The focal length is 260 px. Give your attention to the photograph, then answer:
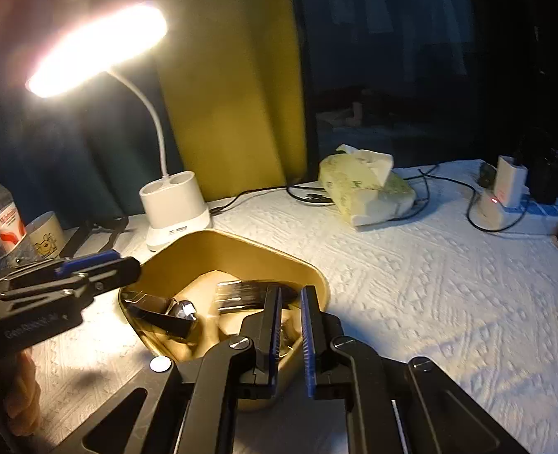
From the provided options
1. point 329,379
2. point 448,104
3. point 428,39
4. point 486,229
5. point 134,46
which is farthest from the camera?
point 448,104

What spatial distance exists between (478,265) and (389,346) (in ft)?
0.465

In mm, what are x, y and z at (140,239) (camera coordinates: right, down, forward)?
(-223, 20, 366)

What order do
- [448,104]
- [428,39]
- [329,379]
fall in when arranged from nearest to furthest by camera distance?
[329,379], [428,39], [448,104]

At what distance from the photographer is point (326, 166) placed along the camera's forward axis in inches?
13.57

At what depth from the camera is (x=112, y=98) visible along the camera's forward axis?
0.319 m

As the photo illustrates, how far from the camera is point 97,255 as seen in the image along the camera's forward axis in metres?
0.169

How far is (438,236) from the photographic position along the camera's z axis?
0.846 feet

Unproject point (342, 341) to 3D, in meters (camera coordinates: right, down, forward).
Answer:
(0.021, 0.039, 0.078)

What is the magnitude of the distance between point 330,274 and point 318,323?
0.527ft

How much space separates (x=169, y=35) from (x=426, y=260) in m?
0.448

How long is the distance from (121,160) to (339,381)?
1.533 ft

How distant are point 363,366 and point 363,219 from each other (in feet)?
0.785

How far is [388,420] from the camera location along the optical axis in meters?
0.042

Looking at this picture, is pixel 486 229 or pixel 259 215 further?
pixel 259 215

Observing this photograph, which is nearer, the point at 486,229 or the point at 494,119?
the point at 486,229

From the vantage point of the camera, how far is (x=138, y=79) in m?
0.322

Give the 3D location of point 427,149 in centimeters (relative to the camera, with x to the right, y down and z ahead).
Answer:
(29.8, -15.8, 43.4)

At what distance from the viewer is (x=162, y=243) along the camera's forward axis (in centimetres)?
32.7

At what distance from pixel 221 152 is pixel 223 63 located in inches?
5.56

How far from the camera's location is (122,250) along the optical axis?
0.347 meters

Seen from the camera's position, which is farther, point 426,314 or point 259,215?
point 259,215

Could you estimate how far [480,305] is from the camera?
16.6 centimetres
